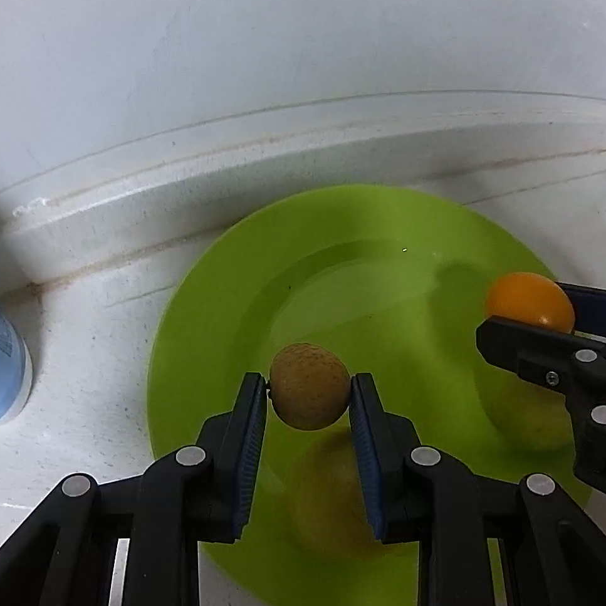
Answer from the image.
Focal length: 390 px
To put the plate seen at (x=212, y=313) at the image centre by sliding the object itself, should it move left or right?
right
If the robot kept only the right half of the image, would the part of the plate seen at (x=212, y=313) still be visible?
no
